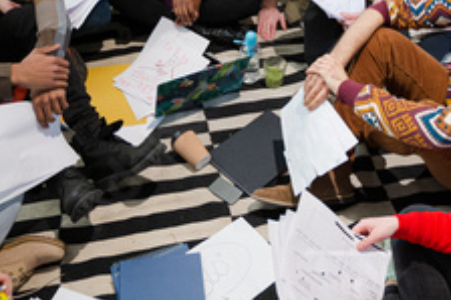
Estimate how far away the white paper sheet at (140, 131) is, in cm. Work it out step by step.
Endpoints: (128, 143), (154, 116)
Actual size ≈ 16.4 cm
Size in the image = √((154 − 128)² + (143 − 116)²) = 37 px
Focal length ≈ 480 px
Distance from the camera = focal length × actual size ÷ size in the image = 480 × 16.4 ÷ 37 = 212.8 cm
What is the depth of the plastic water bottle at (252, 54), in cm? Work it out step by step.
Endpoints: (249, 30), (252, 84)
Actual size ≈ 26.5 cm
Size in the image = √((252 − 249)² + (84 − 30)²) = 54 px
Distance from the camera = focal length × actual size ÷ size in the image = 480 × 26.5 ÷ 54 = 235.6 cm
